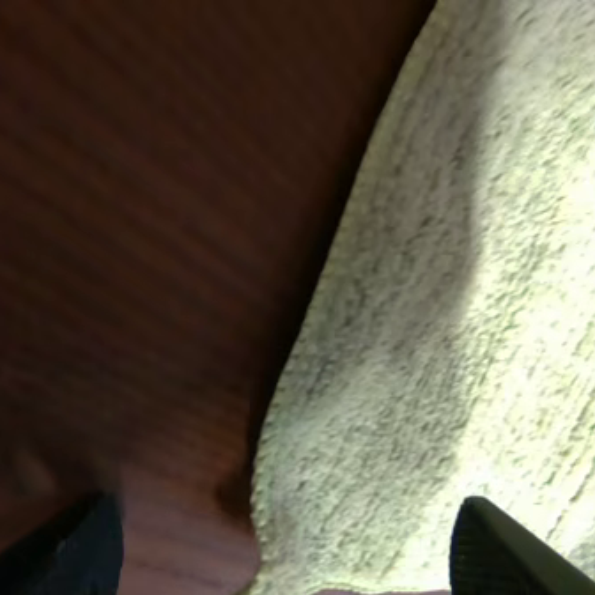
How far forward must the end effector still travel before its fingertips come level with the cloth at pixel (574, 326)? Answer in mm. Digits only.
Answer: 70
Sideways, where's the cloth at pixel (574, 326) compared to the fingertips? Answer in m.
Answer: right by 0.081
